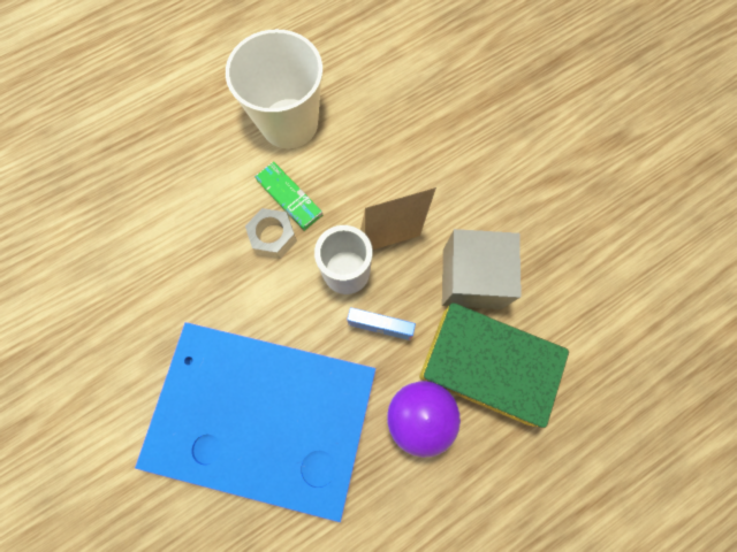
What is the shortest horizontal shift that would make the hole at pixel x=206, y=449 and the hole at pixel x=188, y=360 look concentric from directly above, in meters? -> 0.073
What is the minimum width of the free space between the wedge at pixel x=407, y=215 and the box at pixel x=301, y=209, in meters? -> 0.038
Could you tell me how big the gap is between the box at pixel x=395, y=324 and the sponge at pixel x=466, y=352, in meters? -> 0.019
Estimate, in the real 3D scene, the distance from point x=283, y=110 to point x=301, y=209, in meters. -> 0.088
